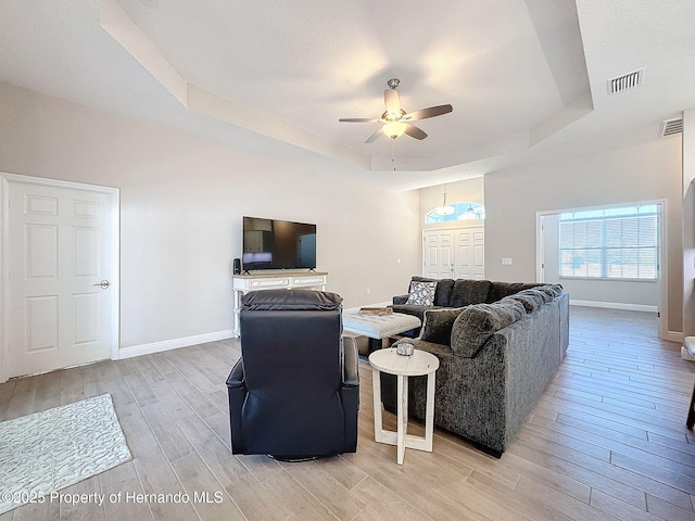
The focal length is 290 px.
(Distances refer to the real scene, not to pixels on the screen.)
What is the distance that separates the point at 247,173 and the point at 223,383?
10.8 ft

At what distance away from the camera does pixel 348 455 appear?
1.85m

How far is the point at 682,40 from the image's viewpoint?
238cm

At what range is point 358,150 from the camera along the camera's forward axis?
548cm

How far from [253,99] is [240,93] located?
0.56ft

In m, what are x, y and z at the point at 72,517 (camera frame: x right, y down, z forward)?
(-1.35, 1.26, 1.42)

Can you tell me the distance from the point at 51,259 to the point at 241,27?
3194 mm

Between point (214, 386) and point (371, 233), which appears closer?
point (214, 386)

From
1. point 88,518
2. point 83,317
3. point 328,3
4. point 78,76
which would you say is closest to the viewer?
point 88,518

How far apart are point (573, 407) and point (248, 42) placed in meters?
4.30

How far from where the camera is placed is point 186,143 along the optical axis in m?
4.15

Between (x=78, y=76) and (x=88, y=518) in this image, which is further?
(x=78, y=76)

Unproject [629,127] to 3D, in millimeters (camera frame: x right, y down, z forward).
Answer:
(3856, -1820, 3980)

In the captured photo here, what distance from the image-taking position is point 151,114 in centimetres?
359

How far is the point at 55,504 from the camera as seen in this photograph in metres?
1.50

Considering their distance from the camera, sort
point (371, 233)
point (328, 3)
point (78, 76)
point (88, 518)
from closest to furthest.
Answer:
point (88, 518) → point (328, 3) → point (78, 76) → point (371, 233)

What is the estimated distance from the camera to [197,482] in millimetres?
1636

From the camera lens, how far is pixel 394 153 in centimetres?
572

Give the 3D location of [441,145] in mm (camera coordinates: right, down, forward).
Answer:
(1688, -2058, 5227)

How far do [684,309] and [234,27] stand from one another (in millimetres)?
6079

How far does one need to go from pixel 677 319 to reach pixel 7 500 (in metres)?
7.09

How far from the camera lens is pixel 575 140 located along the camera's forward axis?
4371 millimetres

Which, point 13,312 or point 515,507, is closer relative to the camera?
point 515,507
